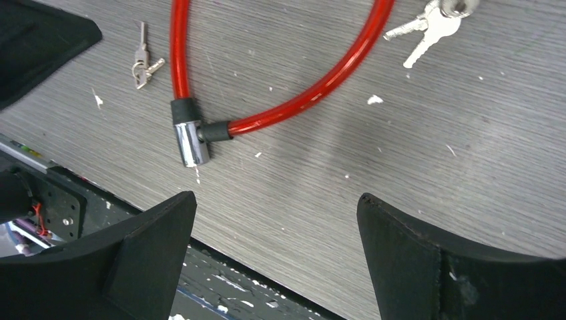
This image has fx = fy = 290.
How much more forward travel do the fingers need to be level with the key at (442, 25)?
10.8 cm.
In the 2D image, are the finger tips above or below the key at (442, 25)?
Below.
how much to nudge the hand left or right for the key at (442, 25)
Right 11.1 cm.
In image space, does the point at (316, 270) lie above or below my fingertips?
Below.
